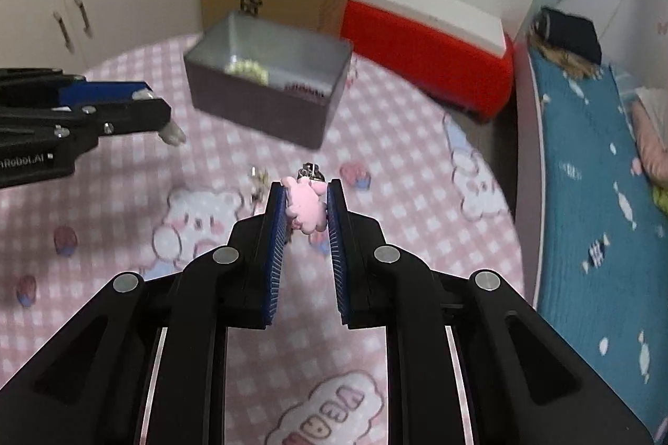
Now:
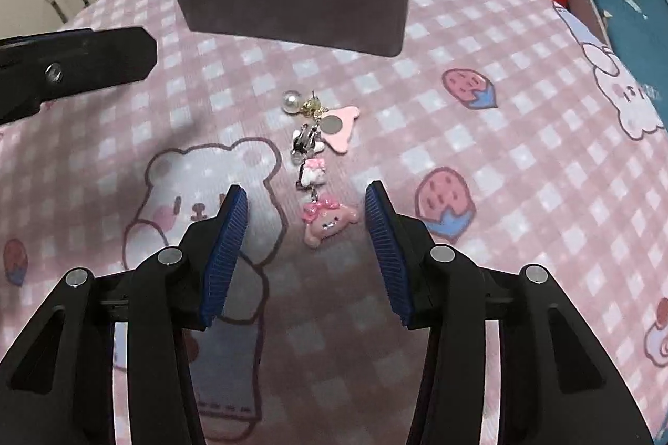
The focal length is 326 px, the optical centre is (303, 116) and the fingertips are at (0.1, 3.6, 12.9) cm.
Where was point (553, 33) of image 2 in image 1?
[432, 143]
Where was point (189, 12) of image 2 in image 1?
[196, 94]
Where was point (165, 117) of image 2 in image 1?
[179, 167]
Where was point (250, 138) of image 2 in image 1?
[228, 188]
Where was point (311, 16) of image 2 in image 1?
[272, 114]
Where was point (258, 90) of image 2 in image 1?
[235, 161]
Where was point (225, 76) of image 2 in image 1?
[216, 148]
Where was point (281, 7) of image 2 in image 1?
[255, 106]
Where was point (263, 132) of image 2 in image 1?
[236, 186]
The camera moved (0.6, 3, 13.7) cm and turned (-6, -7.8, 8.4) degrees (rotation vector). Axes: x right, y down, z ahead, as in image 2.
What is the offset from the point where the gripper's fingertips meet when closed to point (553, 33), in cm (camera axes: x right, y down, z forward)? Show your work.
Same point in image 1: (432, 143)
Lens distortion: too large to triangulate
Estimated depth ≈ 17.6 cm
Right of the camera ≈ 17.9 cm
Down from the camera ≈ -5.9 cm
Offset = (right, down, depth) - fingertips = (17.9, -5.9, 17.6) - (0.1, 3.6, 12.9) = (17.8, -9.5, 4.7) cm
Between the fingers? no
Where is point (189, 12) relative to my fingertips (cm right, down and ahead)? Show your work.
Same point in image 1: (196, 94)
Lens distortion: too large to triangulate
Estimated depth ≈ 19.7 cm
Right of the camera ≈ -7.4 cm
Down from the camera ≈ -6.8 cm
Offset = (right, down, depth) - fingertips = (-7.4, -6.8, 19.7) - (0.1, 3.6, 12.9) = (-7.5, -10.4, 6.8) cm
Between the fingers? no
